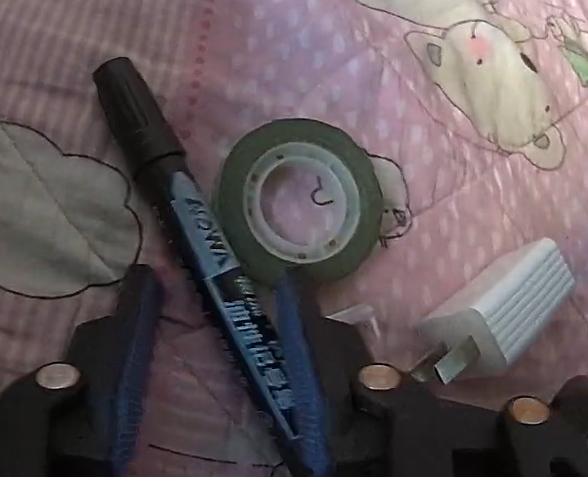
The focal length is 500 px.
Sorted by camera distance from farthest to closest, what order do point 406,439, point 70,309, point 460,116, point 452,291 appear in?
point 460,116 > point 452,291 > point 70,309 > point 406,439

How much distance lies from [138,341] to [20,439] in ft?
0.111

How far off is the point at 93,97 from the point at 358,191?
82 millimetres

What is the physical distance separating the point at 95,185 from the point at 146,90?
3.0 centimetres

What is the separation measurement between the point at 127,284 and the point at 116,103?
0.051 metres

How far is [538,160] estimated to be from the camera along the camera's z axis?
0.189 metres

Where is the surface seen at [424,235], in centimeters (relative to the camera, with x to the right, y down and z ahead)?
(4.1, 0.0, 15.8)

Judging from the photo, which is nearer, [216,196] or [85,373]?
[85,373]

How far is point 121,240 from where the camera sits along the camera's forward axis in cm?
12.4

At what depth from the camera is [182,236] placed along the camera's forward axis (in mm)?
121

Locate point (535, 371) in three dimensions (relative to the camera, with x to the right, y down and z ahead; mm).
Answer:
(86, 49, 160)

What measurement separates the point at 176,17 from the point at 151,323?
0.324 feet

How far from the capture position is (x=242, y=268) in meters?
0.126

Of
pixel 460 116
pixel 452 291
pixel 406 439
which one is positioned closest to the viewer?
pixel 406 439

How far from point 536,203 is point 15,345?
0.181 m

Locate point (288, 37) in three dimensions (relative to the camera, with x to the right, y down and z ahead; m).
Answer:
(-0.001, -0.067, 0.159)

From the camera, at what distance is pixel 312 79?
0.158 meters

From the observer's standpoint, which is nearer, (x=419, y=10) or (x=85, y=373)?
(x=85, y=373)

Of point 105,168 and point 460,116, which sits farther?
point 460,116

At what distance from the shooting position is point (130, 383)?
84 mm

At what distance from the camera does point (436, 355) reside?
14.3 cm

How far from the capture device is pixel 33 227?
0.382ft

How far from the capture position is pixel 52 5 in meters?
0.133
